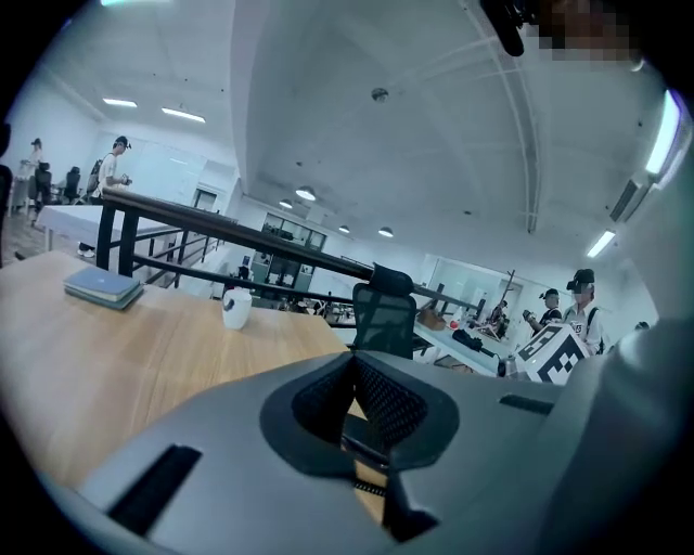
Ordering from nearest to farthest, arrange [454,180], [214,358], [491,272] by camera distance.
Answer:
[214,358] < [454,180] < [491,272]

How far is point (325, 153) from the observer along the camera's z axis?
10.939 feet

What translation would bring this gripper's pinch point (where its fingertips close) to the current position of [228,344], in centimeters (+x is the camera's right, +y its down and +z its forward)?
(-30.0, 11.5, 21.7)

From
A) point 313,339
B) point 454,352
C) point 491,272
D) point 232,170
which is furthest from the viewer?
point 491,272

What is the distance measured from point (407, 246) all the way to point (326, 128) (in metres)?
4.829

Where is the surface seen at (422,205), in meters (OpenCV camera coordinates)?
(2.202, -2.095, 4.487)

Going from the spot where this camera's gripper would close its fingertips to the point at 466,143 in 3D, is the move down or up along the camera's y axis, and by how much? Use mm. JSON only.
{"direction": "up", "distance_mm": 2266}

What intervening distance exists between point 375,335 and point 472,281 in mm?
5596

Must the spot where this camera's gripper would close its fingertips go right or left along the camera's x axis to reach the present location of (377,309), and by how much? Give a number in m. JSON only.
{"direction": "right", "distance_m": 0.155}

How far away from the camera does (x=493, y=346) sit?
3.729 feet

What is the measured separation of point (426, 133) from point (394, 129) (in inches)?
22.34

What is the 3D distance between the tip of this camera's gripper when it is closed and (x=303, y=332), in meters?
0.476

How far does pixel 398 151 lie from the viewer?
2757mm

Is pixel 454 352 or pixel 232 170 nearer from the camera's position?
pixel 454 352

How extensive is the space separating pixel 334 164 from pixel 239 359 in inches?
179.66

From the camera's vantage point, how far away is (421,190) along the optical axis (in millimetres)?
3787

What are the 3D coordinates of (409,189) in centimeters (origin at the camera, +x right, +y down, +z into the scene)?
(159.5, -227.7, 392.2)

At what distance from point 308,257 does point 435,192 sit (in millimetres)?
4264

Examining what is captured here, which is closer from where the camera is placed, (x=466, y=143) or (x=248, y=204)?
(x=466, y=143)

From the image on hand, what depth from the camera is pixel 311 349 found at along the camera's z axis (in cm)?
45.5

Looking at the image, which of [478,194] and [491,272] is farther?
[491,272]

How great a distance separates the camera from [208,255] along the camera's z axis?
2671mm

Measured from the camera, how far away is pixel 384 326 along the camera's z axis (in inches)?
35.62

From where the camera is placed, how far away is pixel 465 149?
2.077m

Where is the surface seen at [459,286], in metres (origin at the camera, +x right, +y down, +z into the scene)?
(3.793, 0.409, 5.038)

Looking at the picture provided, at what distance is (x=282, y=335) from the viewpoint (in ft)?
1.532

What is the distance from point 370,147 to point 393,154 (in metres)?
0.490
